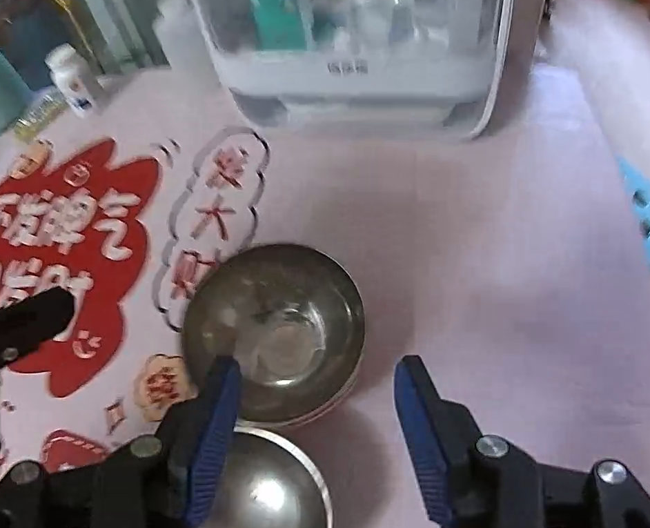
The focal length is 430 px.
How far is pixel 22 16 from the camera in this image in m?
0.463

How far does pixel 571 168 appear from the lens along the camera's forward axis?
358mm

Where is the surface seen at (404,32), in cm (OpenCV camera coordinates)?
(6.4, -18.2, 29.3)

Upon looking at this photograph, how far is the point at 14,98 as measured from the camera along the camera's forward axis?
0.509m

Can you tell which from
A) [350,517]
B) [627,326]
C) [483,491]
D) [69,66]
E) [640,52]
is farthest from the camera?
[640,52]

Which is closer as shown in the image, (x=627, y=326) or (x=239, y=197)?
(x=627, y=326)

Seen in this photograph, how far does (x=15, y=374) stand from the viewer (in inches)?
12.82

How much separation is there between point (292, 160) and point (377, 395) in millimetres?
234

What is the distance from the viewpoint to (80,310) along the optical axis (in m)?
0.350

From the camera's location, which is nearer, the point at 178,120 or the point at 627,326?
the point at 627,326

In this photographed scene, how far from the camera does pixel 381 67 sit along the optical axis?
300mm

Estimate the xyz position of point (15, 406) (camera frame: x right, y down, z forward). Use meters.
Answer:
(-0.297, 0.140, 0.309)

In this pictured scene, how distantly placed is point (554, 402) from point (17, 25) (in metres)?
0.869

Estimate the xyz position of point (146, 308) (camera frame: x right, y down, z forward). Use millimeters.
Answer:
(-155, 40, 343)

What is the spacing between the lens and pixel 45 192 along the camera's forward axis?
0.434 m

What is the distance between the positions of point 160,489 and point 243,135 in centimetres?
40.2

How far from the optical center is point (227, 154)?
415mm

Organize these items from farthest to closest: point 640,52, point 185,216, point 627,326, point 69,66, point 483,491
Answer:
1. point 640,52
2. point 69,66
3. point 185,216
4. point 627,326
5. point 483,491

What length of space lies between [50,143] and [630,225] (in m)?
0.703

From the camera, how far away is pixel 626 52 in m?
1.518

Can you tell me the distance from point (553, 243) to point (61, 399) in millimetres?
454

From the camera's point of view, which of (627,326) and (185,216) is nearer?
(627,326)

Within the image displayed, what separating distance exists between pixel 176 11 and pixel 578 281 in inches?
18.68
